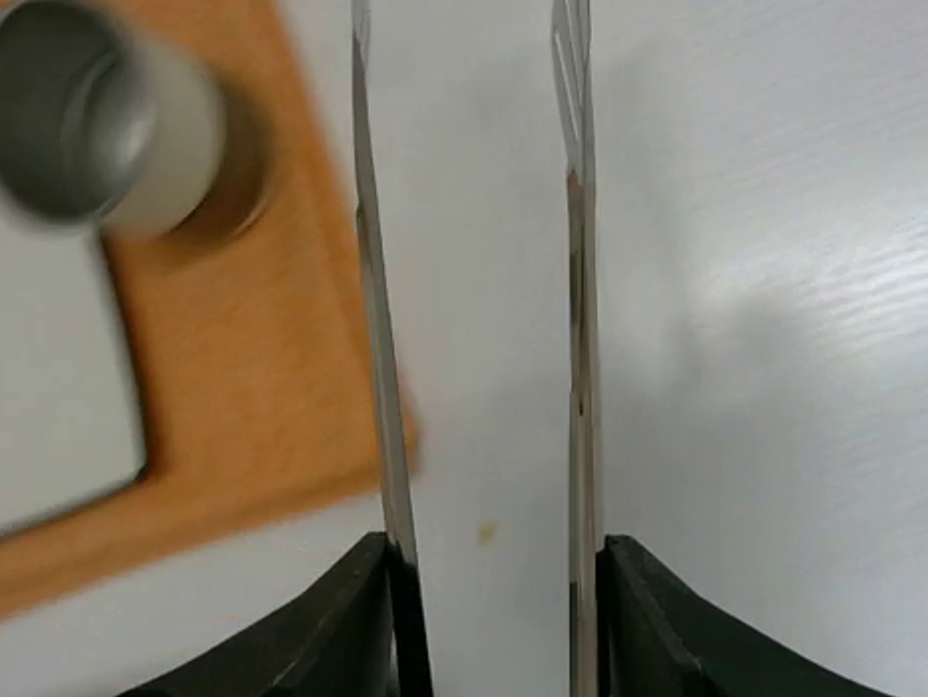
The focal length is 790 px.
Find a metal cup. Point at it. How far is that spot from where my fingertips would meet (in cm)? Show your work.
Where the fingertips would meet: at (497, 547), depth ~ 14.9 cm
Metal cup: at (102, 124), depth ~ 30.3 cm
Forward = object depth - fingertip depth = 30.3 - 14.9 = 15.4 cm
Right of the fingertips ~ -15.8 cm
Down from the fingertips ~ -14.3 cm
Distance = sqrt(forward**2 + right**2 + down**2) = sqrt(15.4**2 + (-15.8)**2 + (-14.3)**2) = 26.3 cm
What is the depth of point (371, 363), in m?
0.303
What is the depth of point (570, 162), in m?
0.290
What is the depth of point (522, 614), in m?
0.319
